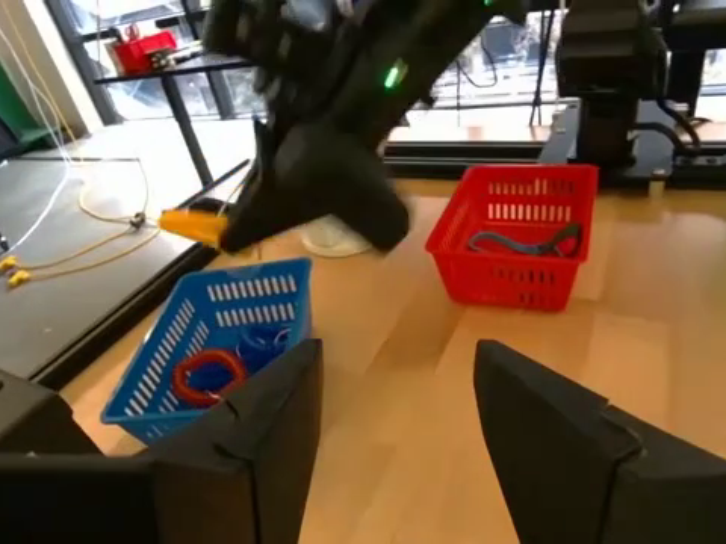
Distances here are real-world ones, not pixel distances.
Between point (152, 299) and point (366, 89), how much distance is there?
33.2 cm

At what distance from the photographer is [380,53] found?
9.34 inches

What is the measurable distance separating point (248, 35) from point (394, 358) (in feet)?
0.77

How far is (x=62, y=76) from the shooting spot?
4.03 meters

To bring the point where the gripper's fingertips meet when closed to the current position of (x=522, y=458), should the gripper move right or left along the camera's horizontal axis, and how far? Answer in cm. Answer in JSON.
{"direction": "right", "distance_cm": 1.9}

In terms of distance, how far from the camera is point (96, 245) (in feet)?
8.57

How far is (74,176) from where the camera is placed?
3.68 m

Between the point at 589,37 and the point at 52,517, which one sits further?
the point at 589,37

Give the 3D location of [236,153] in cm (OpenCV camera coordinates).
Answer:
(-85.4, -80.0, 328.9)

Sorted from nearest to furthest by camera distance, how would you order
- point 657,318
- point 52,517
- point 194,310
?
point 52,517
point 657,318
point 194,310

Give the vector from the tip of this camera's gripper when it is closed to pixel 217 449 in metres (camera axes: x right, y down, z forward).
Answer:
(-0.026, 0.002, -0.050)

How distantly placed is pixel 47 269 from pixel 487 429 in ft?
9.51

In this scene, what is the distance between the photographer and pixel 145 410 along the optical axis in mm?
319

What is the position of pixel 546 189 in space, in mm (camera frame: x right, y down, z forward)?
(168, -75, 452)

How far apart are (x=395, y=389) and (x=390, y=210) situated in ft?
0.55

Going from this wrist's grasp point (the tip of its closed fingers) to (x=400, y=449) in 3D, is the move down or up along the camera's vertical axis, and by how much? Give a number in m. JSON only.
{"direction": "down", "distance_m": 0.088}

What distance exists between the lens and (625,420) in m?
0.07

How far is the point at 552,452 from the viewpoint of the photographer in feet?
0.24

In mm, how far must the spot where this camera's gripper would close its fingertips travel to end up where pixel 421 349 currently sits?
260

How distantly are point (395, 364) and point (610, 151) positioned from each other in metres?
0.32

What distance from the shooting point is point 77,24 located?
3939 millimetres

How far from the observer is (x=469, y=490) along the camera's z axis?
0.27m

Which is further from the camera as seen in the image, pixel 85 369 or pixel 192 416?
pixel 85 369

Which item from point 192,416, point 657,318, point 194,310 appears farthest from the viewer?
point 194,310

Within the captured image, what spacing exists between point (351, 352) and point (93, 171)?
4.00m

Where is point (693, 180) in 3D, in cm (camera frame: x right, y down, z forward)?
(31.5, -8.7, 47.0)

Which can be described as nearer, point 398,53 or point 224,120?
point 398,53
